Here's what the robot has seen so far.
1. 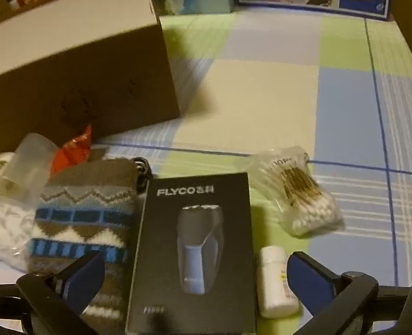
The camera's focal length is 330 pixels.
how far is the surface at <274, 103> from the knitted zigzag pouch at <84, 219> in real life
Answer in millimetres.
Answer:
approx 243 mm
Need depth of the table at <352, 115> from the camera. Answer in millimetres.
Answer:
About 348 mm from the camera.
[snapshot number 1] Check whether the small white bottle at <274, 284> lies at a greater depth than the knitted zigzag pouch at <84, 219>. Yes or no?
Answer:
no
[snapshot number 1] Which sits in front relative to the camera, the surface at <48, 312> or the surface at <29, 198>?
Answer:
It's the surface at <48, 312>.
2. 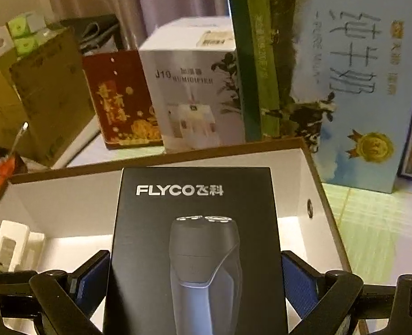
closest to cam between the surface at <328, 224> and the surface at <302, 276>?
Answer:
The surface at <302, 276> is closest.
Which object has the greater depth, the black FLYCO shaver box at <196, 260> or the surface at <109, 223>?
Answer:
The surface at <109, 223> is more distant.
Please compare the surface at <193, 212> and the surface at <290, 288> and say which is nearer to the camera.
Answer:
Going with the surface at <290, 288>.
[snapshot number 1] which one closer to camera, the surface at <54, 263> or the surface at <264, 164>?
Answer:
The surface at <54, 263>, it seems.
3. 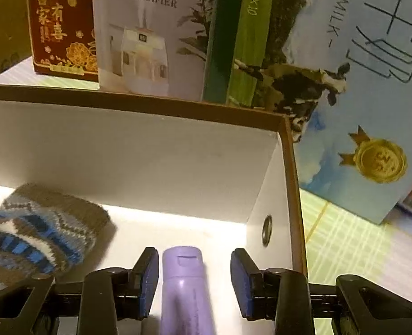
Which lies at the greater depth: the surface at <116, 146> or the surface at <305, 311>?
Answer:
Farther: the surface at <116, 146>
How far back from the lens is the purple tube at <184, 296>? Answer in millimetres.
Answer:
The depth is 208 mm.
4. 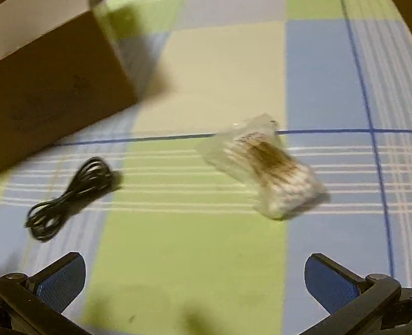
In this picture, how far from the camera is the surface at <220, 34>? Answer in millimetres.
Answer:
Roughly 380 mm from the viewpoint.
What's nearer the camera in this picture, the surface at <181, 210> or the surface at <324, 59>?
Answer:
The surface at <181, 210> is closer to the camera.
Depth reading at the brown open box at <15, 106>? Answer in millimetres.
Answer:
Approximately 286 mm.
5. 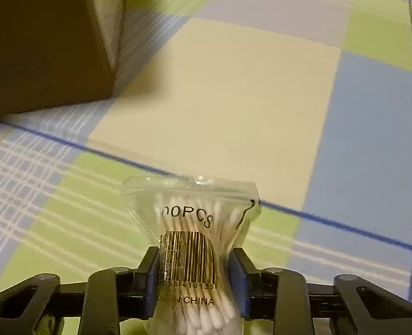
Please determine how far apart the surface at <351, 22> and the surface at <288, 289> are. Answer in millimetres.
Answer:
Roughly 310 mm in a straight line.
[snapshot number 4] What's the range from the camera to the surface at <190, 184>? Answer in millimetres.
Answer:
It's about 274 mm away.
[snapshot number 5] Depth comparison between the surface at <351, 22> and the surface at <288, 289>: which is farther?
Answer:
The surface at <351, 22> is farther.
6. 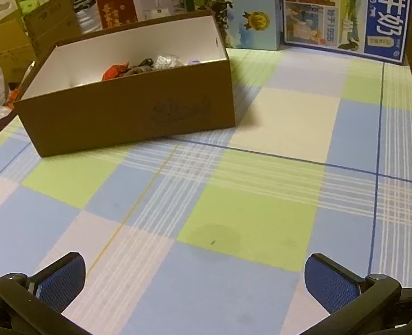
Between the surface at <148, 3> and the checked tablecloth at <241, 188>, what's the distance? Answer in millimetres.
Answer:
It's about 533 mm.
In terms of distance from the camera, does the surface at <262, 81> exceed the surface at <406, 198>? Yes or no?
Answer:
yes
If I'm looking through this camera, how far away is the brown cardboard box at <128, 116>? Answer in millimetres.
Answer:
Around 496 mm.
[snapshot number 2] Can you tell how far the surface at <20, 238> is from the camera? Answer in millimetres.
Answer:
Somewhere near 194 mm.
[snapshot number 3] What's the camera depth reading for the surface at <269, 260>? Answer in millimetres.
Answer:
Roughly 185 mm from the viewpoint.
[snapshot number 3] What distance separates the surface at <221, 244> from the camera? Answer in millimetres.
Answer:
263 mm or so.
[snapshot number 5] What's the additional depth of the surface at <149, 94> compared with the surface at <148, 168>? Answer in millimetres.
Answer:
38 mm farther.
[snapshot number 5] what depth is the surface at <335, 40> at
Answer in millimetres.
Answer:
279 mm.
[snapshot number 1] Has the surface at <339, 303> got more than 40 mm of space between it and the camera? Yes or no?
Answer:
yes
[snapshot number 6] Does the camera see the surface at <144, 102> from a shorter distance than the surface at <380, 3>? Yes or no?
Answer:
yes
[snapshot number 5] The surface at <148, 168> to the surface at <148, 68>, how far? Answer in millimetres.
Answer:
It comes to 98 mm.
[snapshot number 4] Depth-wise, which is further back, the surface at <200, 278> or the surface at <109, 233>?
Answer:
The surface at <109, 233> is deeper.
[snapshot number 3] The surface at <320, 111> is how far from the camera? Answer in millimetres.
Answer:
It's about 251 mm away.
